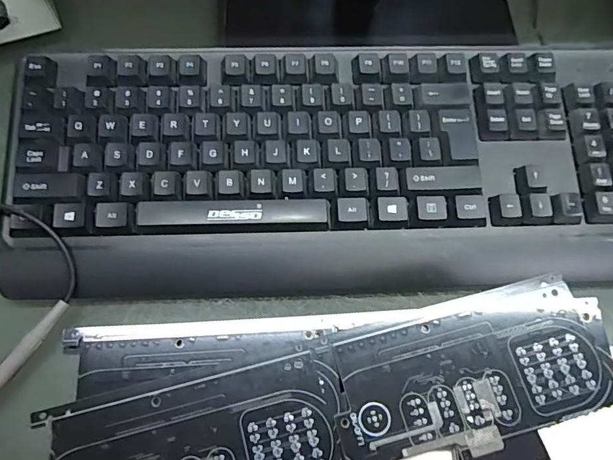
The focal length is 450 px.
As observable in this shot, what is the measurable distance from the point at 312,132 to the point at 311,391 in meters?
0.161

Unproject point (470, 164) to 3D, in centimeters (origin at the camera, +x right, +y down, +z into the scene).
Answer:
(10.3, -4.0, 29.3)

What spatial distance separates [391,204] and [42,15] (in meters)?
0.282

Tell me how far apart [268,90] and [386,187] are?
9.6cm

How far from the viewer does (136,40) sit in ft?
1.233

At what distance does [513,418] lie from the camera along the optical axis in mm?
191

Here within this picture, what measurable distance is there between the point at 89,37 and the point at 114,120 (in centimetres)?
13.0

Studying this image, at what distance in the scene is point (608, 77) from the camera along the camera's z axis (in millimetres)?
320

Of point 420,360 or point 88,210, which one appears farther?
point 88,210

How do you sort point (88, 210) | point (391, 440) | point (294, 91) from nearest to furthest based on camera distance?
1. point (391, 440)
2. point (88, 210)
3. point (294, 91)

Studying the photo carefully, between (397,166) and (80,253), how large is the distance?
0.647 feet

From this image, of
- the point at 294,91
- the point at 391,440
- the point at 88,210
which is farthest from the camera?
the point at 294,91

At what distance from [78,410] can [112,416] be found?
15 millimetres

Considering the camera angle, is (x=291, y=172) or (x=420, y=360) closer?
(x=420, y=360)

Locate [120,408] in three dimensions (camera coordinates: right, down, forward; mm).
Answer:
(-79, 76, 184)

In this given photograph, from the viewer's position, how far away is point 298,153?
28.2 centimetres

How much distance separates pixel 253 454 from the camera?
7.07 inches

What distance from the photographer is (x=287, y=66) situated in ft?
0.982

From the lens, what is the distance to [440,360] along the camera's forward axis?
199 mm

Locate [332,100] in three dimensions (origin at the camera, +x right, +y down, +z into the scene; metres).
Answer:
(0.016, -0.081, 0.294)

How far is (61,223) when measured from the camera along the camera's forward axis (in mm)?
257

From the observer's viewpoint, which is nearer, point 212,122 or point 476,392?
point 476,392

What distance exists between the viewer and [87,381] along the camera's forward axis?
0.188 m
